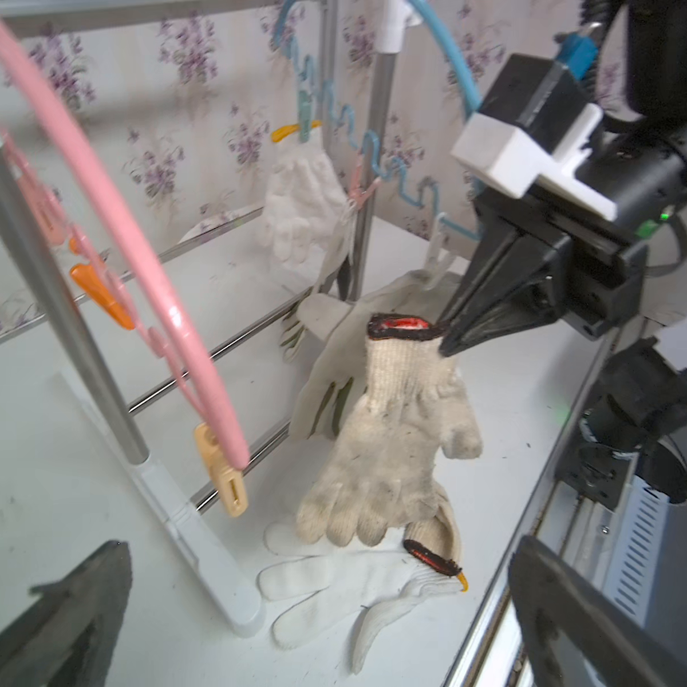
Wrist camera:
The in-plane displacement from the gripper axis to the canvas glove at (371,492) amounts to 4.1 centimeters right and 15.8 centimeters down.
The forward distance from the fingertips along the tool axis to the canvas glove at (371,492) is 16.4 centimeters.
